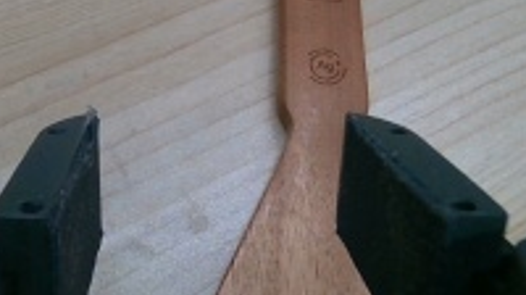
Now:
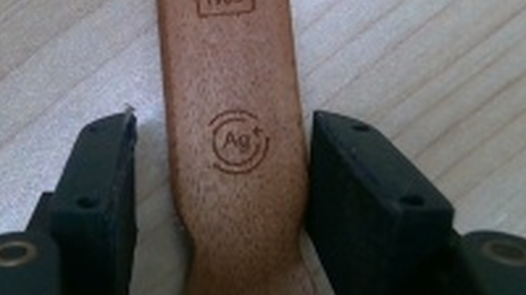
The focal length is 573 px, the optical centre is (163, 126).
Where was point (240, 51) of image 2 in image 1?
[331, 19]
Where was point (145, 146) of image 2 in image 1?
[258, 73]
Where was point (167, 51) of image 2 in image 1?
[284, 12]
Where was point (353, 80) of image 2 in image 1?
[395, 60]
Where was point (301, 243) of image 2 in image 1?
hidden
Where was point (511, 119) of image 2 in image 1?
[495, 99]
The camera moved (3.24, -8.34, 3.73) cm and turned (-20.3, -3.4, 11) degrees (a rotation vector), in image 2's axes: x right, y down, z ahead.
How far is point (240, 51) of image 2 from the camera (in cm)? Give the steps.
In image 1: (331, 19)
Lens distortion: small
Without the rotation = (331, 19) rotated by (20.3, 3.4, -11) degrees = (349, -262)
Shift in y = -262 - 51 = -313 px
Pixels from centre = -262 - 126 = -388 px
Depth = (focal length * move down - pixels from centre * move ahead) / shift = (573 * (-8.34) - (-388) * 3.73) / (-313) = (-4778.82 - (-1447.24)) / (-313) = -3331.58 / (-313) = 10.6 cm
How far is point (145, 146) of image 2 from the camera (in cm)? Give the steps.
In image 1: (258, 73)
Lens distortion: small
Without the rotation = (258, 73) rotated by (20.3, 3.4, -11) degrees = (271, -173)
Shift in y = -173 - 146 = -319 px
Pixels from centre = -173 - 126 = -299 px
Depth = (focal length * move down - pixels from centre * move ahead) / shift = (573 * (-8.34) - (-299) * 3.73) / (-319) = (-4778.82 - (-1115.27)) / (-319) = -3663.55 / (-319) = 11.5 cm
